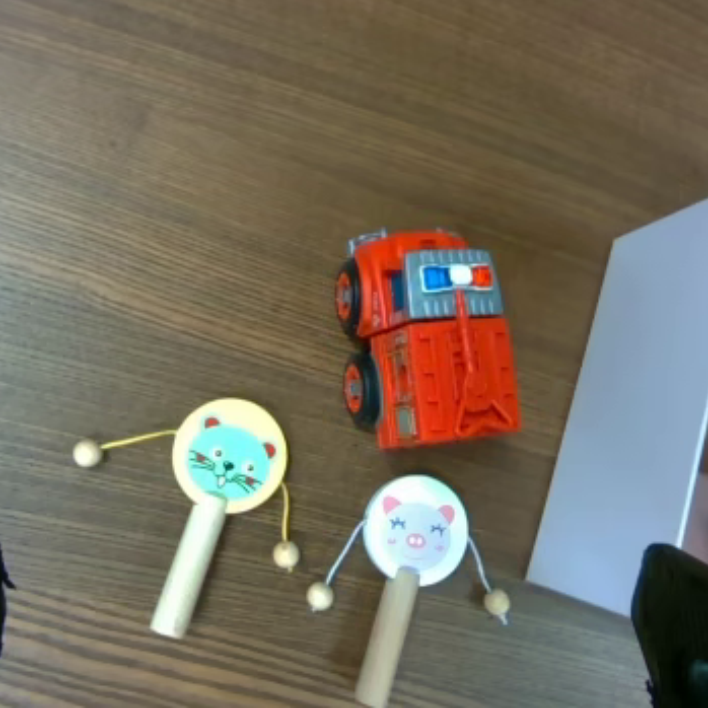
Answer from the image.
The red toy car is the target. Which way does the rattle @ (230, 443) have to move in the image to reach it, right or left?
Right.

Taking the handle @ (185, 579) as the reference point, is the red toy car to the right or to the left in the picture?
Right.

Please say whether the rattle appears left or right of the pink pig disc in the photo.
Left.

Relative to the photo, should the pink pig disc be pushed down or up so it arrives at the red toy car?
Up.

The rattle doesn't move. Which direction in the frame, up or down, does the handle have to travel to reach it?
Up.

